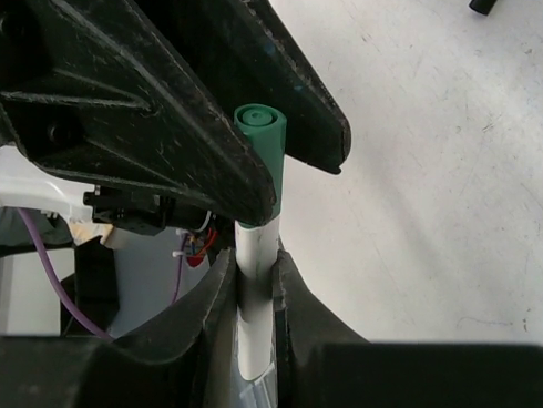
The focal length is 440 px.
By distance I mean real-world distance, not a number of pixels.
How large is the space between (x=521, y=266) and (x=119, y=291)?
75.4cm

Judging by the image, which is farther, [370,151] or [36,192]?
[36,192]

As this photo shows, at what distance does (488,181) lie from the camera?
24.9 centimetres

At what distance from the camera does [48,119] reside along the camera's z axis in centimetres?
12.4

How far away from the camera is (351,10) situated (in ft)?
1.224

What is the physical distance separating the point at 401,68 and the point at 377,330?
0.622 ft

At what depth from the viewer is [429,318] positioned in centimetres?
26.9

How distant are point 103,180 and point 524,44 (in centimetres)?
23.9

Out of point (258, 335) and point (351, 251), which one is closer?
point (258, 335)

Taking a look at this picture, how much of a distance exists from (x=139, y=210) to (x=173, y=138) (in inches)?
14.29

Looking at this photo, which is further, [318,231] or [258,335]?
[318,231]

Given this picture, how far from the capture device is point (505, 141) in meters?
0.243

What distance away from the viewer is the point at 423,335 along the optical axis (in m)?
0.270

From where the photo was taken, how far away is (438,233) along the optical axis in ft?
0.892

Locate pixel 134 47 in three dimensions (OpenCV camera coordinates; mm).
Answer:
(-29, -33, 91)

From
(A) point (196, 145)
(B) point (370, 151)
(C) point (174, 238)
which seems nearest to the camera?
(A) point (196, 145)

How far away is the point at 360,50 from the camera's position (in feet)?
1.169

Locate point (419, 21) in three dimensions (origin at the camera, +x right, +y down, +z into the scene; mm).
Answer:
(105, -130, 308)

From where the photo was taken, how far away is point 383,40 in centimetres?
33.6

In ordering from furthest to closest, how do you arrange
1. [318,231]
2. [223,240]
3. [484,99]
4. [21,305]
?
[21,305] → [223,240] → [318,231] → [484,99]

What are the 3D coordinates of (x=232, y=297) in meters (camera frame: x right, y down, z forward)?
(-0.010, 0.025, 0.115)

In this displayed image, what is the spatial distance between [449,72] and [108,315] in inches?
29.29
